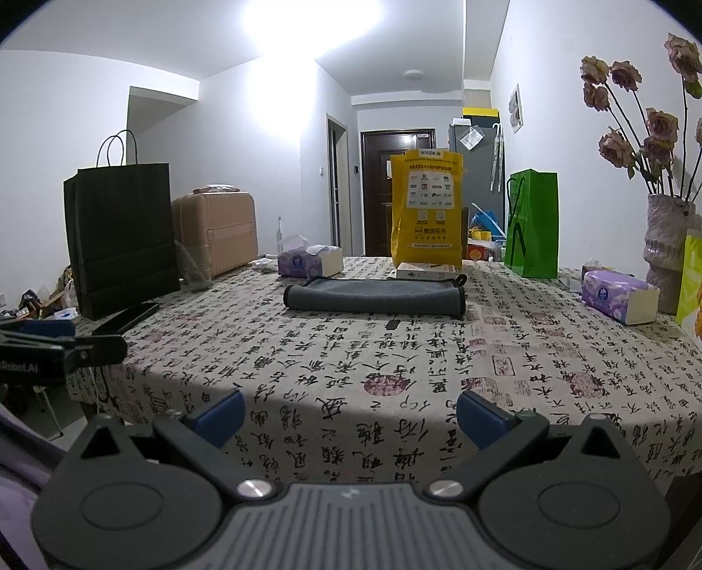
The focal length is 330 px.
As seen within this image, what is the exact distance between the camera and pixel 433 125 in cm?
421.0

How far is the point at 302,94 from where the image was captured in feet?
9.01

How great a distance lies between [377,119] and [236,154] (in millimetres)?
2530

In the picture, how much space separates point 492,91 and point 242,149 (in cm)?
284.7

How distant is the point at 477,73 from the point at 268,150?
2553mm

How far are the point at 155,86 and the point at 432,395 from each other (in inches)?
149.07

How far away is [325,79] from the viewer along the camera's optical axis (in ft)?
10.55

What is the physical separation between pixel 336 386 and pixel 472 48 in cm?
347.8

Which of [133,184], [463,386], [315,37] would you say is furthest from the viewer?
[315,37]

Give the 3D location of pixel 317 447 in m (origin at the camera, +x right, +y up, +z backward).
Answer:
(-0.032, -0.120, -0.280)

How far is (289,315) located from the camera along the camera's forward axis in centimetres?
51.1

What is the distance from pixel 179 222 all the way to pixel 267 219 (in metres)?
2.55

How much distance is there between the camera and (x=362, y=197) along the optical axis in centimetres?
489.3

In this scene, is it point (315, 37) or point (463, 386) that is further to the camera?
point (315, 37)

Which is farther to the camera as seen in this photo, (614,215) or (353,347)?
(614,215)

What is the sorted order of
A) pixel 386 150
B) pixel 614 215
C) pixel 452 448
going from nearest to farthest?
pixel 452 448, pixel 614 215, pixel 386 150

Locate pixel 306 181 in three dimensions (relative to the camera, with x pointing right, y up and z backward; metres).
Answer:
(-0.474, 1.373, -3.102)

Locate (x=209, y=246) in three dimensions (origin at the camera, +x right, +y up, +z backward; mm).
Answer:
(-342, 168, -716)

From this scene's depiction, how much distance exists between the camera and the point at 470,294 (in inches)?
23.03

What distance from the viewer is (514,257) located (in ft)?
2.55

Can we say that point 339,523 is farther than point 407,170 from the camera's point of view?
No

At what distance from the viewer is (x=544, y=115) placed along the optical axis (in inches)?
53.24

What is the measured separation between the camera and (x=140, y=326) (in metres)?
0.48
